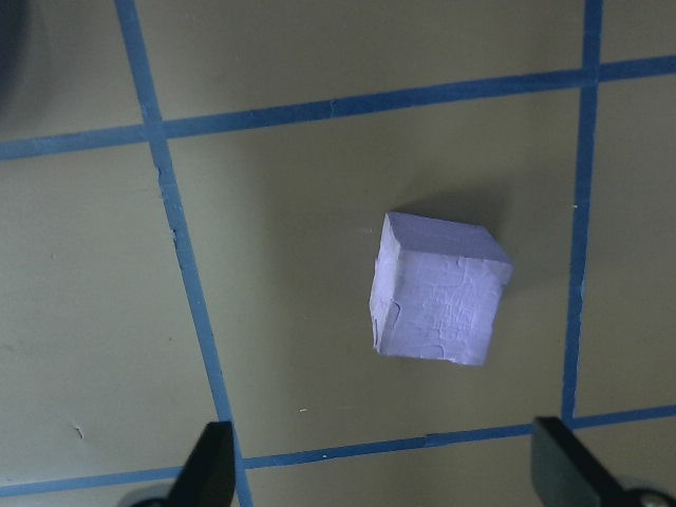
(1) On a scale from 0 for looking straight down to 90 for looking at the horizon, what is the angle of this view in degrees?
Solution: 21
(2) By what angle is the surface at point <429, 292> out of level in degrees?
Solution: 4
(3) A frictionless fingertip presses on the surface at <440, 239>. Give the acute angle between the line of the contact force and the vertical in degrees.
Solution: 89
